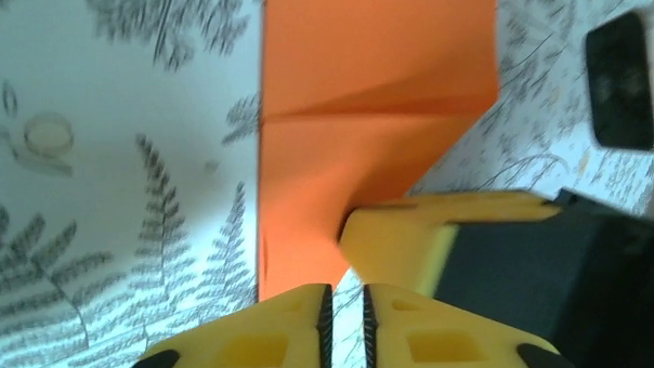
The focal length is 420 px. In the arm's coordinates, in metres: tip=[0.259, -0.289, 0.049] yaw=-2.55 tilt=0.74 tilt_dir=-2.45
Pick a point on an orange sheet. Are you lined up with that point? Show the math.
Orange sheet: at (378, 69)
Spot straight below the gripper: (263, 236)
Offset right in the image ~ 0.043 m
Offset up in the image ~ 0.041 m
Image right, in the arm's axes = (cos(yaw), sin(yaw)) = (cos(-2.55), sin(-2.55)) = (-0.830, -0.558)
Image up, in the arm's axes = (-sin(yaw), cos(yaw)) = (0.558, -0.830)
Move = offset right * image right + offset up * image up = 0.043 * (-0.830, -0.558) + 0.041 * (0.558, -0.830) = (-0.013, -0.058) m
Goal = tip + move = (0.259, -0.289) + (-0.013, -0.058) = (0.246, -0.347) m
Length of the move = sqrt((-0.013)**2 + (-0.058)**2) = 0.059 m
Lined up (within 0.02 m)? 0.059 >= 0.02, so no
